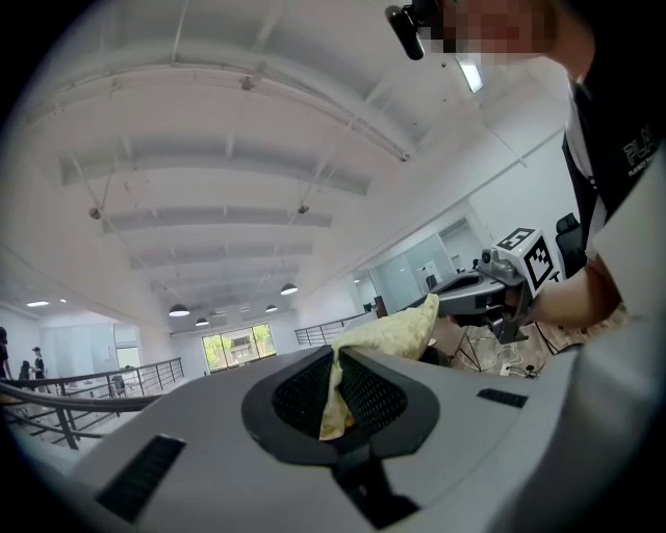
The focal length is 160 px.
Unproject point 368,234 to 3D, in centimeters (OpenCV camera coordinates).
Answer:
(90.4, -81.2, 374.4)

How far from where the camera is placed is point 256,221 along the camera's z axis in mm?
3504

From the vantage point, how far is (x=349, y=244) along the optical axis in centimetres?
432.8

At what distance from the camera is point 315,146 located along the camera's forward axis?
2.271 metres

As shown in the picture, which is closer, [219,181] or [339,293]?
[219,181]

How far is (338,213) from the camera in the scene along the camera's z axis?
4.434 metres

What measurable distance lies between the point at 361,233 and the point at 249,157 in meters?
2.944

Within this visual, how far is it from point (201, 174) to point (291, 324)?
6.588 metres

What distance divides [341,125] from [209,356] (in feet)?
28.975

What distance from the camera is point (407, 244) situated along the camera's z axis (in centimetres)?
459.4

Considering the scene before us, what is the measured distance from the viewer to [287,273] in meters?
6.323

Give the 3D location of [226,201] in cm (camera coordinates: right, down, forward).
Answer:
(-221.4, -139.2, 277.8)

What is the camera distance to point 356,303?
483.2 cm

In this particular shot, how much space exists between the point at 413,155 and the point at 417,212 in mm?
1161

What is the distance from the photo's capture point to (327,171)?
2.773 metres

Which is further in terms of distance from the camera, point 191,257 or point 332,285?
point 332,285

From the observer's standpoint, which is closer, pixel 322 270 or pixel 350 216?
pixel 350 216

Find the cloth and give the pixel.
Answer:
(392, 334)
